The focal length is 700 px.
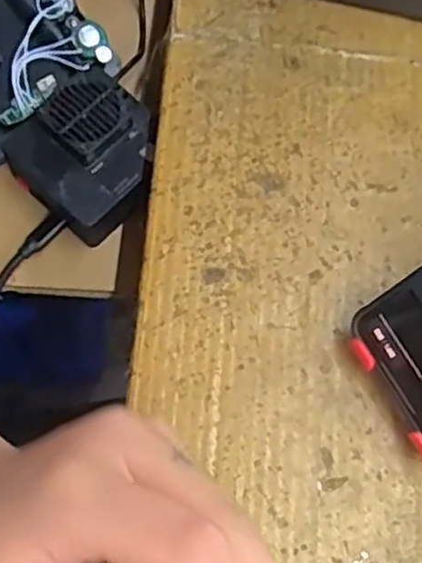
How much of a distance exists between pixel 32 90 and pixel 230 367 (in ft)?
0.702

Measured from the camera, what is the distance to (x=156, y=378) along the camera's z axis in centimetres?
33.1

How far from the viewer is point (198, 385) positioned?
330mm

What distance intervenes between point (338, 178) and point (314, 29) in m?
0.098

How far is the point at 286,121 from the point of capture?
1.273ft

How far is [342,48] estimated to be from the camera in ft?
1.341

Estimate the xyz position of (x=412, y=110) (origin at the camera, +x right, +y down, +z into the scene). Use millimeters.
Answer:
(112, -94, 396)

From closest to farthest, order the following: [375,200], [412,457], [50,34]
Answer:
1. [412,457]
2. [375,200]
3. [50,34]

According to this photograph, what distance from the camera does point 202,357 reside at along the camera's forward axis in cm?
33.5

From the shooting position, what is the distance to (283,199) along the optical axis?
37.0 cm

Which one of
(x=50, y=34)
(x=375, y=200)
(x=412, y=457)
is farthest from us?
(x=50, y=34)

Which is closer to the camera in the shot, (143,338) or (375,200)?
(143,338)

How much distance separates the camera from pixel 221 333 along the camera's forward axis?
13.40 inches

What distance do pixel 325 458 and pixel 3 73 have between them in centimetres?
29.3

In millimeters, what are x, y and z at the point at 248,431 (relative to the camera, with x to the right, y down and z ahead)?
(17, 70, 322)

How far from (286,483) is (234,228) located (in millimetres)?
130

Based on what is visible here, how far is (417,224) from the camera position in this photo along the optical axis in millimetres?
371

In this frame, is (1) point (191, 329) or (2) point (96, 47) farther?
(2) point (96, 47)

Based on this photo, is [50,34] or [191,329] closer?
[191,329]

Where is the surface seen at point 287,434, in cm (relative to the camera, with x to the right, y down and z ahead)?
(3.6, 7.1, 32.4)

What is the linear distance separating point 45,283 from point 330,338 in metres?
0.170

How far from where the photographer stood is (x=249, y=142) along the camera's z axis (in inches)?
15.02

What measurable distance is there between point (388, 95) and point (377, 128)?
2.3cm
